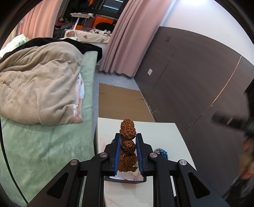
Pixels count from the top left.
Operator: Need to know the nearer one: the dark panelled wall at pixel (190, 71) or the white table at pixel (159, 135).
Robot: the white table
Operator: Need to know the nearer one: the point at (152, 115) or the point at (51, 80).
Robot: the point at (51, 80)
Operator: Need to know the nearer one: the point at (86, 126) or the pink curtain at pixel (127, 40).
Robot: the point at (86, 126)
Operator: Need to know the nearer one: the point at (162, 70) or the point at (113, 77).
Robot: the point at (162, 70)
